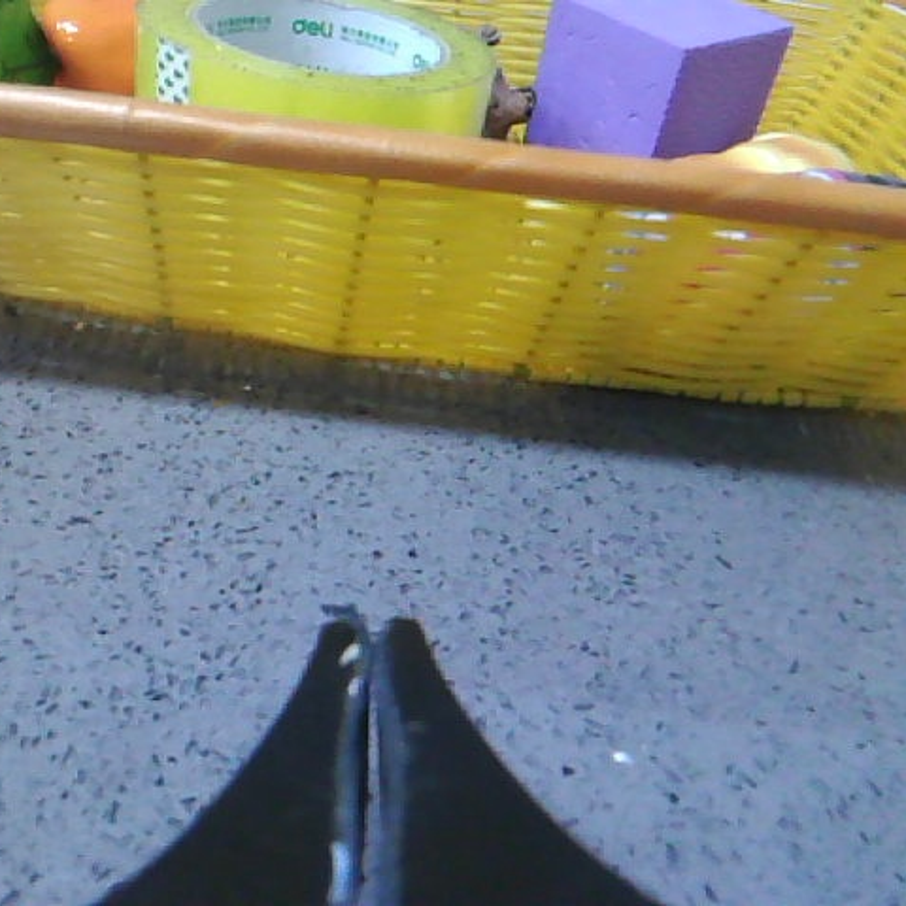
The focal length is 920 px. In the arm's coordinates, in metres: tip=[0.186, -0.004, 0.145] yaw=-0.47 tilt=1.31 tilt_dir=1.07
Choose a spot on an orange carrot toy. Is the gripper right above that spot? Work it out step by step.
Orange carrot toy: at (83, 38)
Where the gripper would land: (346, 867)
Error right in the image ≈ -0.093 m
Error up in the image ≈ 0.250 m
Image right, in the arm's axes = (cos(yaw), sin(yaw)) = (cos(-0.47), sin(-0.47)) = (0.892, -0.453)
Image up, in the arm's axes = (-sin(yaw), cos(yaw)) = (0.453, 0.892)
Move = error right * image right + error up * image up = -0.093 * (0.892, -0.453) + 0.250 * (0.453, 0.892) = (0.030, 0.265) m
Target = tip + move = (0.186, -0.004) + (0.030, 0.265) = (0.216, 0.261) m
Distance to move = sqrt(0.030^2 + 0.265^2) = 0.267 m
Lined up (within 0.02 m)? 0.267 >= 0.02, so no
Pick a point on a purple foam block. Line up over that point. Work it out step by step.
Purple foam block: at (648, 72)
Where the gripper would land: (346, 867)
Error right in the image ≈ 0.094 m
Error up in the image ≈ 0.245 m
Image right, in the arm's axes = (cos(yaw), sin(yaw)) = (cos(-0.47), sin(-0.47)) = (0.892, -0.453)
Image up, in the arm's axes = (-sin(yaw), cos(yaw)) = (0.453, 0.892)
Move = error right * image right + error up * image up = 0.094 * (0.892, -0.453) + 0.245 * (0.453, 0.892) = (0.195, 0.176) m
Target = tip + move = (0.186, -0.004) + (0.195, 0.176) = (0.381, 0.172) m
Distance to move = sqrt(0.195^2 + 0.176^2) = 0.263 m
Lined up before moving (within 0.02 m)? 0.263 >= 0.02, so no
